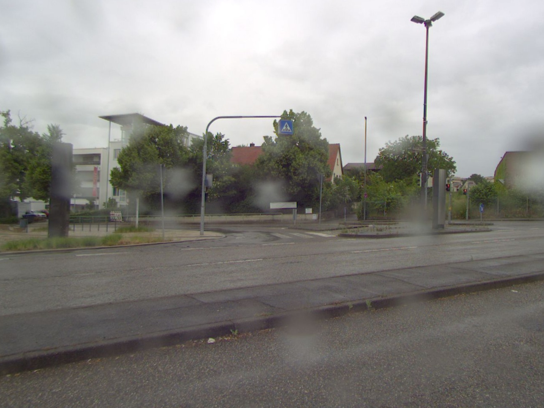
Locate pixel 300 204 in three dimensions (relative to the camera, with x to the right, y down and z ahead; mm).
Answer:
(3010, 45, 45261)

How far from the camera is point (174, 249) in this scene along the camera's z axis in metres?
11.5

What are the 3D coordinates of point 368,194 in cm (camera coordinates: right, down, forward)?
(1060, -97, 4612)

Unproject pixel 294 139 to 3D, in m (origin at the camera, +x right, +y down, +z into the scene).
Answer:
(2.52, -7.19, 48.22)

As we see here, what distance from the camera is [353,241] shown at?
556 inches

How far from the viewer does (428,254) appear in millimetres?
11194

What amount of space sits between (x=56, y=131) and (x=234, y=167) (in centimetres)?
2063

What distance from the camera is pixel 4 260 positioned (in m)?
9.32

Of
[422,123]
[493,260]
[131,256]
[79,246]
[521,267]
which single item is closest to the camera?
[521,267]

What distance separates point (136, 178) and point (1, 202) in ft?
150

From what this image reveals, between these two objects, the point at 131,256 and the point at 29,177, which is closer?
the point at 131,256

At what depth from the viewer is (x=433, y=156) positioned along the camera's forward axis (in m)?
79.4

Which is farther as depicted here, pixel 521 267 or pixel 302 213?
pixel 302 213

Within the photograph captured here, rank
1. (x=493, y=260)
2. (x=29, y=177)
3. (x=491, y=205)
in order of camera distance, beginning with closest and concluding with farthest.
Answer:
(x=493, y=260) → (x=29, y=177) → (x=491, y=205)

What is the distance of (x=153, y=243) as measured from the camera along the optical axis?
13.6 m

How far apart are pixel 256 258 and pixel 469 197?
36695 mm

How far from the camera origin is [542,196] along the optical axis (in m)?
39.0

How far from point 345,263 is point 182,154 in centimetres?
4052

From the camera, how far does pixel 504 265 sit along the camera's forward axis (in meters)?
8.39

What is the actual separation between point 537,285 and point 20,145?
64268mm

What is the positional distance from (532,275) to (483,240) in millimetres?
7697

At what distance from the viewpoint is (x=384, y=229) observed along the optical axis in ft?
59.4
